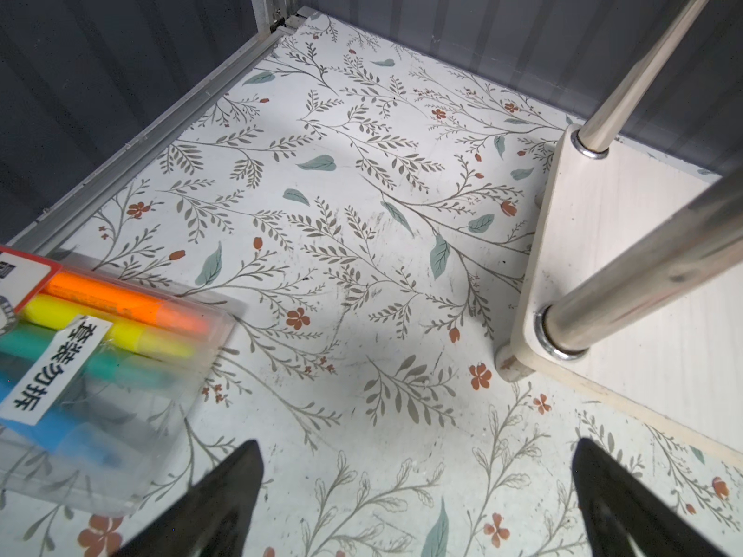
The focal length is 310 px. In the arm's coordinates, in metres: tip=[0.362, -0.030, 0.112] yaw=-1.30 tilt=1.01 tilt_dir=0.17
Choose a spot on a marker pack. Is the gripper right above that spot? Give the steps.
Marker pack: pixel (81, 356)
Going straight down, the gripper lands at: (384, 469)
Offset right in the image ≈ -0.158 m
Offset up in the image ≈ 0.047 m
Image right, in the arm's axes = (cos(yaw), sin(yaw)) = (cos(-1.30), sin(-1.30)) = (0.267, -0.964)
Image up, in the arm's axes = (-sin(yaw), cos(yaw)) = (0.964, 0.267)
Move = offset right × image right + offset up × image up = -0.158 × (0.267, -0.964) + 0.047 × (0.964, 0.267) = (0.003, 0.165) m
New position = tip + move = (0.362, -0.030) + (0.003, 0.165) = (0.365, 0.135) m
Length of the move = √(0.003² + 0.165²) = 0.165 m
Lined up (within 0.02 m)? 0.165 ≥ 0.02, so no
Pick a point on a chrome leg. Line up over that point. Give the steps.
Chrome leg: pixel (694, 232)
Going straight down, the gripper lands at: (384, 469)
Offset right in the image ≈ 0.079 m
Offset up in the image ≈ 0.055 m
Image right, in the arm's axes = (cos(yaw), sin(yaw)) = (cos(-1.30), sin(-1.30)) = (0.267, -0.964)
Image up, in the arm's axes = (-sin(yaw), cos(yaw)) = (0.964, 0.267)
Move = offset right × image right + offset up × image up = 0.079 × (0.267, -0.964) + 0.055 × (0.964, 0.267) = (0.074, -0.061) m
New position = tip + move = (0.362, -0.030) + (0.074, -0.061) = (0.436, -0.091) m
Length of the move = √(0.074² + (-0.061)²) = 0.096 m
Lined up before the move (within 0.02 m)? 0.096 ≥ 0.02, so no
